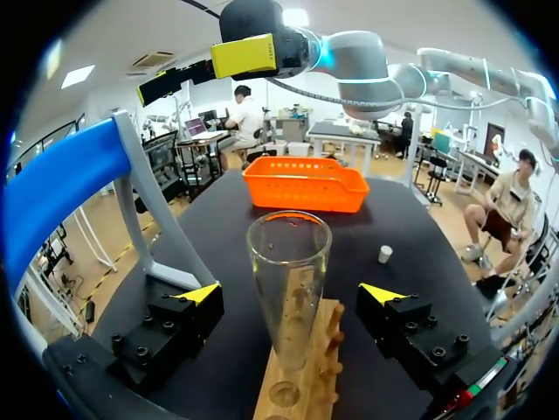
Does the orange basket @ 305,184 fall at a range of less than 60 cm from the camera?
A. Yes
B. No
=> A. Yes
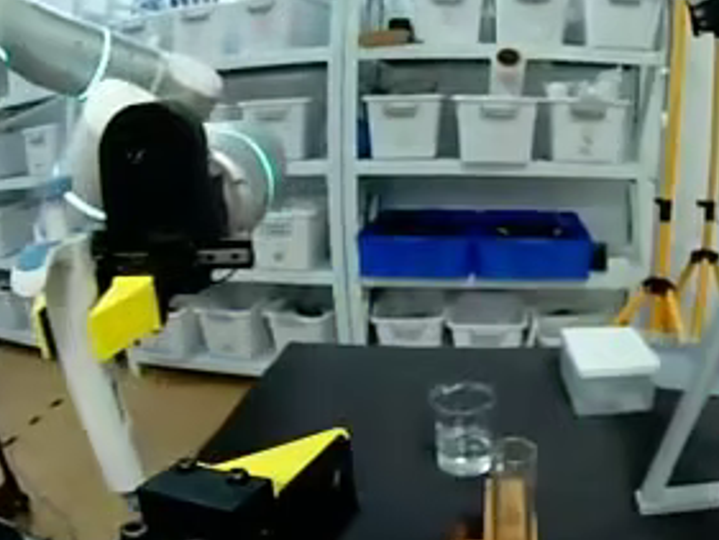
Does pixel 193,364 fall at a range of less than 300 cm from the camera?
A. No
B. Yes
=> B. Yes
